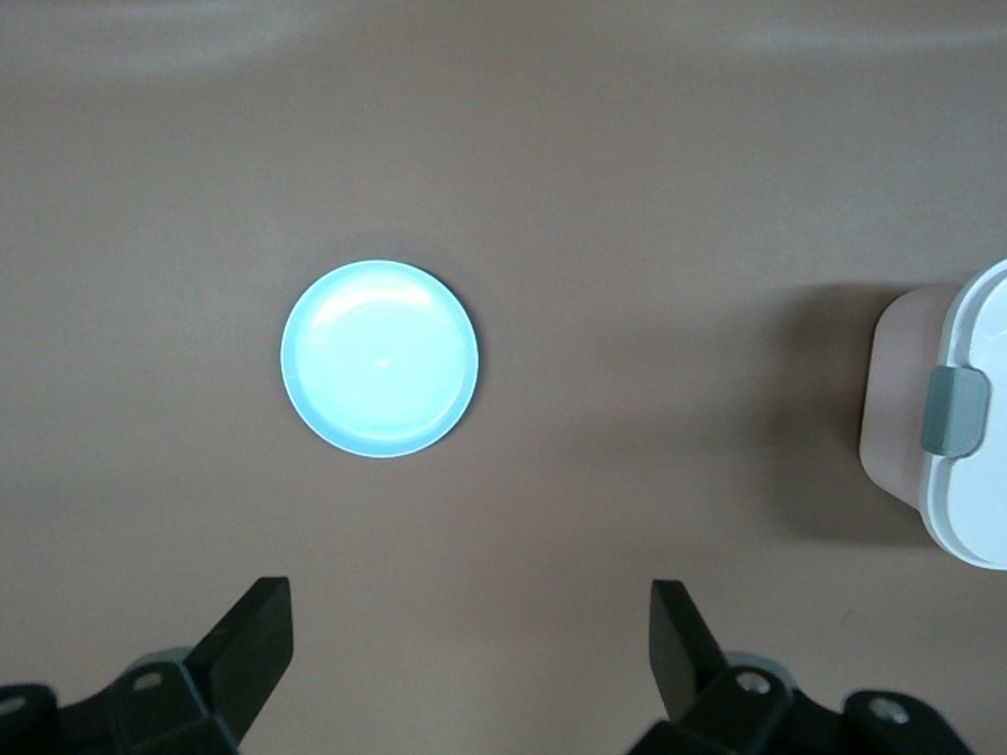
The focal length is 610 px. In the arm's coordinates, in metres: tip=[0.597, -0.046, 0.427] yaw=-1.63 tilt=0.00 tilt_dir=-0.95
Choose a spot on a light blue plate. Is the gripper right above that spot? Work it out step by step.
Light blue plate: pixel (379, 353)
Going straight down, the gripper lands at: (498, 409)
Offset right in the image ≈ -0.113 m
Offset up in the image ≈ 0.057 m
Image right, in the arm's axes = (cos(yaw), sin(yaw)) = (cos(-1.63), sin(-1.63)) = (-0.059, -0.998)
Image up, in the arm's axes = (-sin(yaw), cos(yaw)) = (0.998, -0.059)
Move = offset right × image right + offset up × image up = -0.113 × (-0.059, -0.998) + 0.057 × (0.998, -0.059) = (0.064, 0.109) m
Goal = tip + move = (0.597, -0.046) + (0.064, 0.109) = (0.661, 0.063) m
Length of the move = √(0.064² + 0.109²) = 0.126 m
Lined up (within 0.02 m)? 0.126 ≥ 0.02, so no
